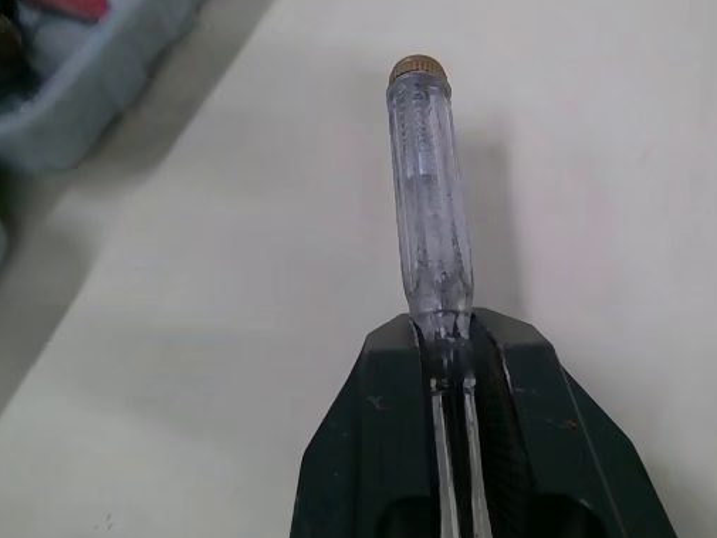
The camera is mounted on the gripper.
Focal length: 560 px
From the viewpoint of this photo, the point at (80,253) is 13.1 cm away.
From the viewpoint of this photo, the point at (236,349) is 11.6 cm away.
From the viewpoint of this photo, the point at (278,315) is 11.8 cm away.
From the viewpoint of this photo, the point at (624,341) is 10.5 cm away.
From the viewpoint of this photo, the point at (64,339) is 12.1 cm away.
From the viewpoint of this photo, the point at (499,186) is 12.5 cm away.
